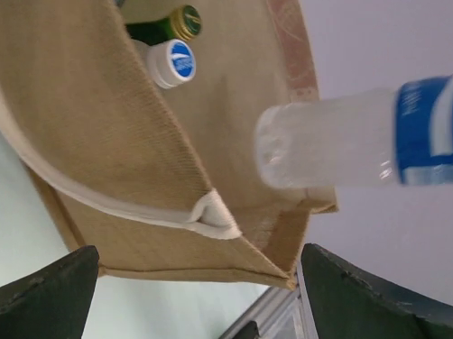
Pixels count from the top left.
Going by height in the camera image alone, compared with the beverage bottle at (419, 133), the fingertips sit lower.
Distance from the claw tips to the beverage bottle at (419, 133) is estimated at 5.7 inches.
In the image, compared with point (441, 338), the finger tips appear higher.
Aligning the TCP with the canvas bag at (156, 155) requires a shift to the left.
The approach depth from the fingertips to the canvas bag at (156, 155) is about 3.2 inches.
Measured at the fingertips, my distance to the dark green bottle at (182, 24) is 8.8 inches.
